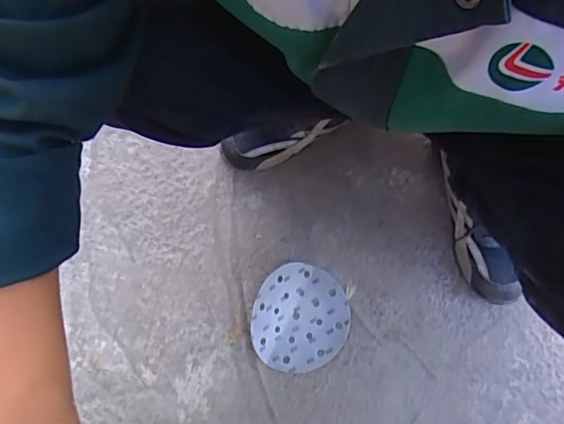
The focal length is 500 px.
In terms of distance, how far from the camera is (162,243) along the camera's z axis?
2.357 ft

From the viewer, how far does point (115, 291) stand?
69.6 cm

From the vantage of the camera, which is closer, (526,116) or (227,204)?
(526,116)

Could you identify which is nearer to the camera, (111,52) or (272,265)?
(111,52)

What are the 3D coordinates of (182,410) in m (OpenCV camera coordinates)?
(-0.129, 0.258, 0.653)

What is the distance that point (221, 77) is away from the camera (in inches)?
16.93

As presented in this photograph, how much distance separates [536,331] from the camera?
27.37 inches

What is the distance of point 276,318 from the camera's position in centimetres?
67.8

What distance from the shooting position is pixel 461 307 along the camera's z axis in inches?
27.57

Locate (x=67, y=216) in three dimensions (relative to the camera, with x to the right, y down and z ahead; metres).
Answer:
(-0.148, 0.003, 0.344)

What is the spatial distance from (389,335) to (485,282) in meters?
0.146

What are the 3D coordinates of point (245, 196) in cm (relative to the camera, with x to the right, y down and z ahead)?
(-5.4, -2.3, 74.1)

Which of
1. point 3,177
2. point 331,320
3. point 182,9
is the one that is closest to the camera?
point 3,177

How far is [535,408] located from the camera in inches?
26.25

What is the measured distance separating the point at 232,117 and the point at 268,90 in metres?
0.041

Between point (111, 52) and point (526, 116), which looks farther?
point (111, 52)

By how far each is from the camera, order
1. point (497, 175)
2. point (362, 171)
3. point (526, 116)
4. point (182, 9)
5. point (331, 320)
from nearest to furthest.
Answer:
1. point (526, 116)
2. point (182, 9)
3. point (497, 175)
4. point (331, 320)
5. point (362, 171)

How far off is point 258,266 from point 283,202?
102mm

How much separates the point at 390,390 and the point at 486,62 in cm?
52.5

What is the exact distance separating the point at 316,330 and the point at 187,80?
1.308ft

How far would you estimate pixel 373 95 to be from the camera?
1.075ft

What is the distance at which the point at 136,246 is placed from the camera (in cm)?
71.7

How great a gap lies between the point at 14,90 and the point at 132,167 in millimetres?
466
